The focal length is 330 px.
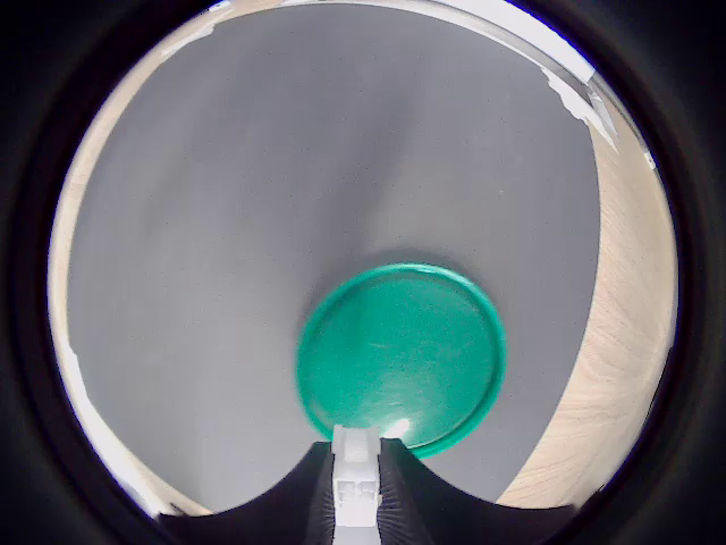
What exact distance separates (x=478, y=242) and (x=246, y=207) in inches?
3.87

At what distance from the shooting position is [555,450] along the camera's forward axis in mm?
130

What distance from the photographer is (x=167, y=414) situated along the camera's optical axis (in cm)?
11.9

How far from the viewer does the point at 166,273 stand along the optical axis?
121mm

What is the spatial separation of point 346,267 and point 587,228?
0.14 metres

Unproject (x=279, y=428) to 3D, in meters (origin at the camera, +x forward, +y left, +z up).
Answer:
(0.122, 0.038, -0.065)

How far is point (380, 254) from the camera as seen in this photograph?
0.13m

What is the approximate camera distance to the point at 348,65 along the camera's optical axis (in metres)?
0.13

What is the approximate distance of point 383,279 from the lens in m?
0.12

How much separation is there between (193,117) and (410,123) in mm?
119

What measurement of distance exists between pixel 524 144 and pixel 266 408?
0.18 m

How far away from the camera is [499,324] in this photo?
12.0 centimetres

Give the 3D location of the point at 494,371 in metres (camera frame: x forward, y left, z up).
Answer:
(0.124, -0.055, -0.039)

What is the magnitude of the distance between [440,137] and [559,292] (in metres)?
0.09

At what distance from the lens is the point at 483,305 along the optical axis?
12.1 centimetres

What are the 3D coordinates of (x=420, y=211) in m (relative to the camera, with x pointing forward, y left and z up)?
(0.127, -0.022, 0.028)

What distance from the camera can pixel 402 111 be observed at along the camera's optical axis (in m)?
0.13

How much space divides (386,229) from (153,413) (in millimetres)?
162
